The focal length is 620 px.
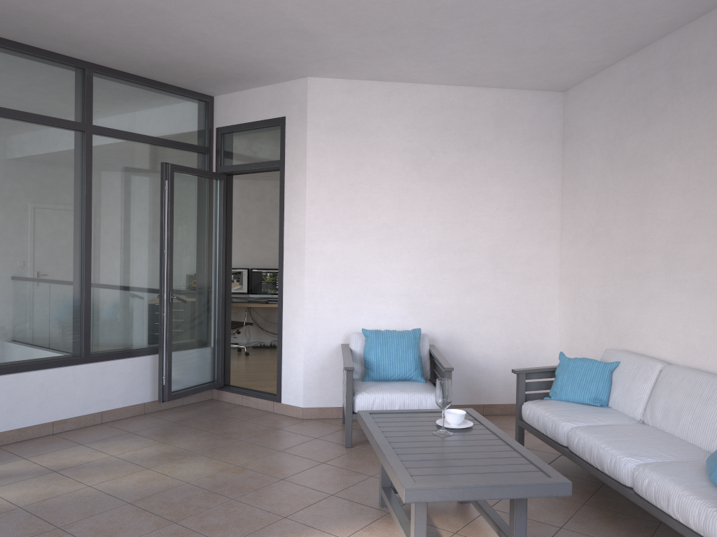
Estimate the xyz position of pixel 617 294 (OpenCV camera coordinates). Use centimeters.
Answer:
(195, 20, 467)

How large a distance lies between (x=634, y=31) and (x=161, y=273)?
398 cm

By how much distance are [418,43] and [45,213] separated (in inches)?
120

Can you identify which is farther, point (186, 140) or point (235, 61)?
point (186, 140)

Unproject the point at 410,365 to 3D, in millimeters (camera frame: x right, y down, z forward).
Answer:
(409, 760, 4869)

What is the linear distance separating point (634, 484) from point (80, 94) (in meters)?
4.68

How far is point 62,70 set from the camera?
4771mm

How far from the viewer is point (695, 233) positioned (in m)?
3.83

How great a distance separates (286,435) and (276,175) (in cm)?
529

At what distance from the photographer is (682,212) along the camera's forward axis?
13.0 ft

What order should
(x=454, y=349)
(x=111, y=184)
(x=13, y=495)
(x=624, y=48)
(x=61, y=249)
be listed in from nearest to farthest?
1. (x=13, y=495)
2. (x=624, y=48)
3. (x=61, y=249)
4. (x=111, y=184)
5. (x=454, y=349)

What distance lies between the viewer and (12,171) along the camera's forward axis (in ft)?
14.7

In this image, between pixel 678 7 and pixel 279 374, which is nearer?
pixel 678 7

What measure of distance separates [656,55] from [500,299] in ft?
7.49

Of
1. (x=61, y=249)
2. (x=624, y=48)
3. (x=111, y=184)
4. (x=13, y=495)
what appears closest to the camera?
(x=13, y=495)

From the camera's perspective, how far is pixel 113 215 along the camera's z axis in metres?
5.15

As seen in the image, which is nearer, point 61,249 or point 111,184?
point 61,249

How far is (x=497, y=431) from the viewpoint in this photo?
331cm

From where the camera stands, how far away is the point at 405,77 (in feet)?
17.0

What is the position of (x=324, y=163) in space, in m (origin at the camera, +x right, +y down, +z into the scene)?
(-0.29, -0.89, 5.26)

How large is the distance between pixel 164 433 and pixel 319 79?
3137mm

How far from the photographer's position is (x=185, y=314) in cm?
546

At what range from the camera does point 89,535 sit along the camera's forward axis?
3.04 metres
